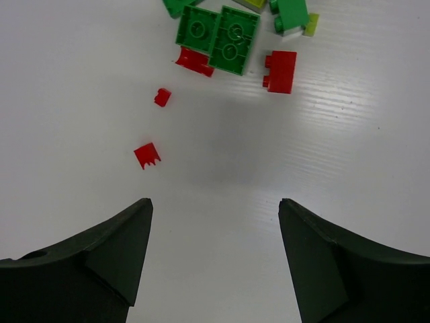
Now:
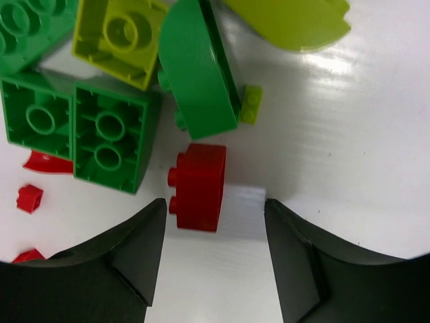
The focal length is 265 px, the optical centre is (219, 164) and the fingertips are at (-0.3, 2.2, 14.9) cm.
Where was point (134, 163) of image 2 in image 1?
[244, 56]
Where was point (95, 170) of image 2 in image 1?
[221, 61]
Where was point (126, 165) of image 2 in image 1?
[239, 57]
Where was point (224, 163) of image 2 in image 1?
[295, 61]
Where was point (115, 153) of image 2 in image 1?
[235, 49]
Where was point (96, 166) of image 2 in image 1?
[222, 58]
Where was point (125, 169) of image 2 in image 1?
[238, 59]
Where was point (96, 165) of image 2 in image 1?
[222, 57]
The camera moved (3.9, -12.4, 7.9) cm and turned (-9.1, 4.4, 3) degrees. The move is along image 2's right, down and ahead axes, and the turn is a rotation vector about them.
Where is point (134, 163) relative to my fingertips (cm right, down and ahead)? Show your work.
Match in image 1: (244, 56)
Lens distortion: small
Without the rotation = (244, 56) rotated by (9.1, -4.4, -3) degrees = (217, 3)
Parallax in y = 3 - 163 = -160 px
Pixels from centre = 3 - 164 = -161 px
Depth = (focal length * move down - pixels from centre * move ahead) / parallax = (265 * (-12.4) - (-161) * 7.9) / (-160) = (-3286 - (-1271.9)) / (-160) = -2014.1 / (-160) = 12.6 cm
Right of the camera = (x - centre x) * depth / focal length = (134 - 219) * 12.6 / 265 = -4.0 cm
Down from the camera = (y - centre y) * depth / focal length = (163 - 164) * 12.6 / 265 = 0.0 cm
Offset = (right, down, depth) - fingertips = (-4.0, 0.0, 12.6) - (-0.3, 2.2, 14.9) = (-3.7, -2.2, -2.3) cm
Is that point where the fingertips would close? no
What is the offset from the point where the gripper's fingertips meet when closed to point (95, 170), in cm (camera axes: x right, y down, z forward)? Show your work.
Match in image 1: (221, 61)
Lens distortion: small
Without the rotation = (221, 61) rotated by (9.1, -4.4, -3) degrees = (193, 9)
Parallax in y = 9 - 170 = -161 px
Pixels from centre = 9 - 164 = -155 px
Depth = (focal length * move down - pixels from centre * move ahead) / parallax = (265 * (-12.4) - (-155) * 7.9) / (-161) = (-3286 - (-1224.5)) / (-161) = -2061.5 / (-161) = 12.8 cm
Right of the camera = (x - centre x) * depth / focal length = (95 - 219) * 12.8 / 265 = -6.0 cm
Down from the camera = (y - centre y) * depth / focal length = (170 - 164) * 12.8 / 265 = 0.3 cm
Offset = (right, down, depth) - fingertips = (-6.0, 0.3, 12.8) - (-0.3, 2.2, 14.9) = (-5.7, -1.9, -2.1) cm
Is that point where the fingertips would close? no
